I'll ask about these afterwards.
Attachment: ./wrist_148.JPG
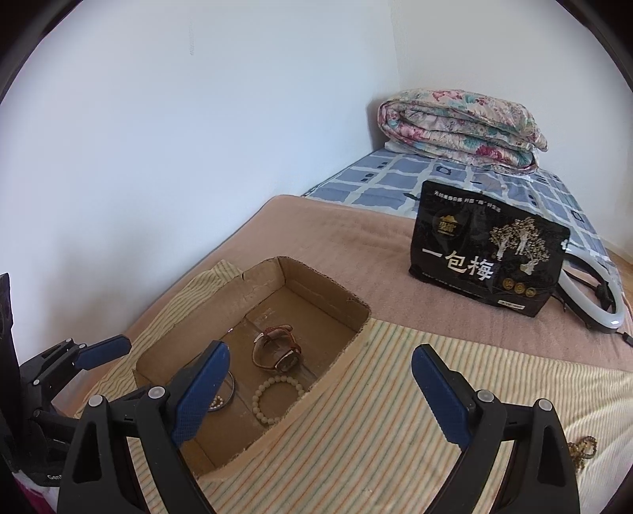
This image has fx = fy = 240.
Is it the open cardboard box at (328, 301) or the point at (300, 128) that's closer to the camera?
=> The open cardboard box at (328, 301).
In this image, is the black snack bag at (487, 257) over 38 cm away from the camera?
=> No.
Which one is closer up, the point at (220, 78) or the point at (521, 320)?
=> The point at (521, 320).
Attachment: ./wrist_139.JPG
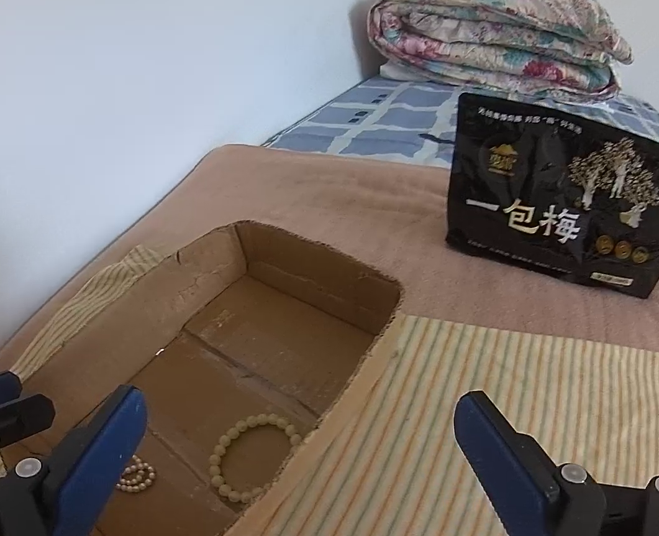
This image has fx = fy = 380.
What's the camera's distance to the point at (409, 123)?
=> 69.4 cm.
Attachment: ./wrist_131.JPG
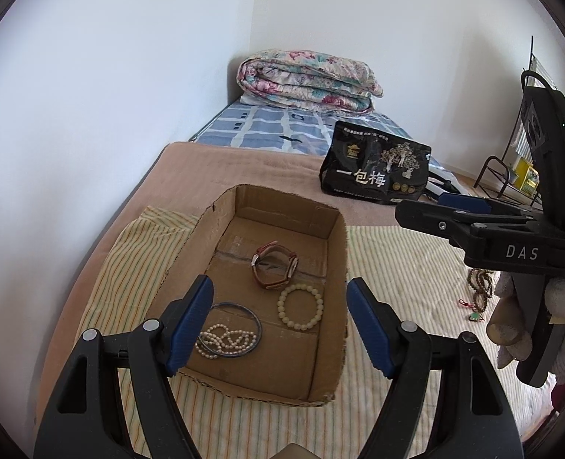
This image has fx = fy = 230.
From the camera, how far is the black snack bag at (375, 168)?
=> 42.9 cm.
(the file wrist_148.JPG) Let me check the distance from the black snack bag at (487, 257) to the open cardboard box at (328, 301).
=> 23.0 cm.
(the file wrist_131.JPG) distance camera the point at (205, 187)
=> 42.6 cm.
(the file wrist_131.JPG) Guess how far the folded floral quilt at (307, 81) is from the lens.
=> 94.8 cm.
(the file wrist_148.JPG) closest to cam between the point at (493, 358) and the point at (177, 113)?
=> The point at (493, 358).
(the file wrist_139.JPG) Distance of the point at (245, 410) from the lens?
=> 24.2 cm.
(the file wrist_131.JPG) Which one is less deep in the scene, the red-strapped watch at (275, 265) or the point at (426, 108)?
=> The red-strapped watch at (275, 265).
